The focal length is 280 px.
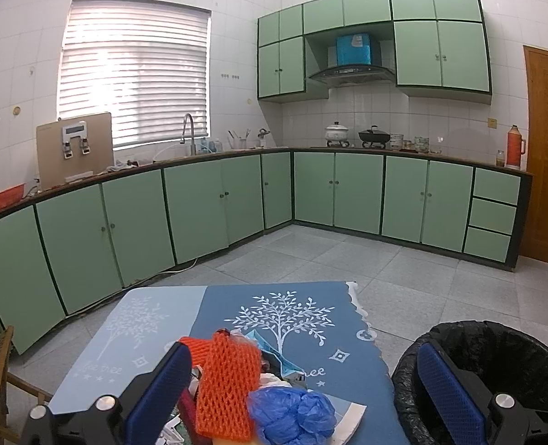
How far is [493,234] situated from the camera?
1.592 meters

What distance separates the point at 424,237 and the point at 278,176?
138.8cm

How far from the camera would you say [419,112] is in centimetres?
222.1

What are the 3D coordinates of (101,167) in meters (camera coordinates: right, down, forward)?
(-1.124, -0.393, 1.557)

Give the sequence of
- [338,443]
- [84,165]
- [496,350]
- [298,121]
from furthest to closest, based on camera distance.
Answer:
[298,121] → [84,165] → [496,350] → [338,443]

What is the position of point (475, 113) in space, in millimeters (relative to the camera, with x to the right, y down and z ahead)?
(1712, -1052, 1866)

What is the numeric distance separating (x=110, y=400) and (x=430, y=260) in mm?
2149

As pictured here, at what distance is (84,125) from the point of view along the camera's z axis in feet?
4.606

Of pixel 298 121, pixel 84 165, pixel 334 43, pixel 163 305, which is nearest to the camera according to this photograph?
pixel 163 305

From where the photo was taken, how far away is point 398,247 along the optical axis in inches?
83.23

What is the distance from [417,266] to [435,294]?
1.283ft

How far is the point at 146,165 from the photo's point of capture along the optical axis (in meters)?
1.612

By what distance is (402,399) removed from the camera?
27.3 centimetres

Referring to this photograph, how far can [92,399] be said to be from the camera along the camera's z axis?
30.6 cm

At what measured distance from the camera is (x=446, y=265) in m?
1.739

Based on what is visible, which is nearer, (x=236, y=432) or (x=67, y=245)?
(x=236, y=432)

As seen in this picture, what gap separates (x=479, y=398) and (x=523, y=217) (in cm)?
215.8

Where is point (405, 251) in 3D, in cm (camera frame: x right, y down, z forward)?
(102.8, 21.2, 201.7)

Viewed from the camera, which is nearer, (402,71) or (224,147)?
(402,71)

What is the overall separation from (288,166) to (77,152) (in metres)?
1.854

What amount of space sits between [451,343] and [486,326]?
3.31 inches

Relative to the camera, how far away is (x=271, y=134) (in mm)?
3132

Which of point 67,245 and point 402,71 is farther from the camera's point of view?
point 402,71
